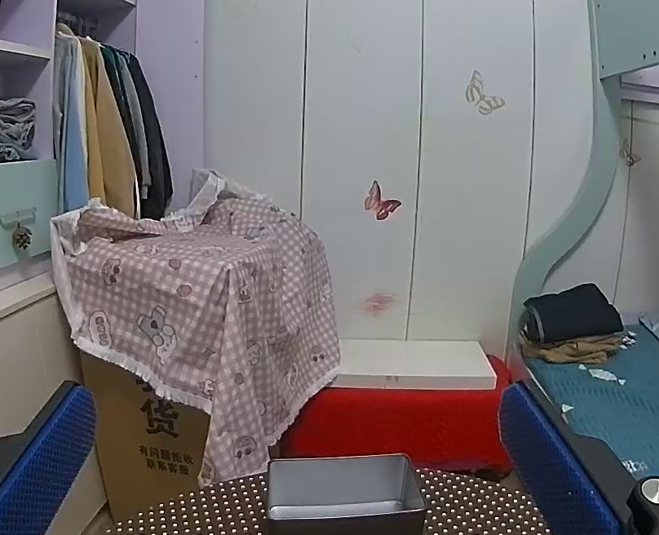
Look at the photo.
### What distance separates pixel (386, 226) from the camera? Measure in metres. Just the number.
1.752

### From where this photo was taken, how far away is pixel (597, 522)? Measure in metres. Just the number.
0.068

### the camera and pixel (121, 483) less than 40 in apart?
no

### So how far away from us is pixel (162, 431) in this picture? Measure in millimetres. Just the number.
1167

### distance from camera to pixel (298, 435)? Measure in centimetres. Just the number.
155.2

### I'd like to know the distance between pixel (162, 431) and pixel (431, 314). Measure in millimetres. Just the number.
1041

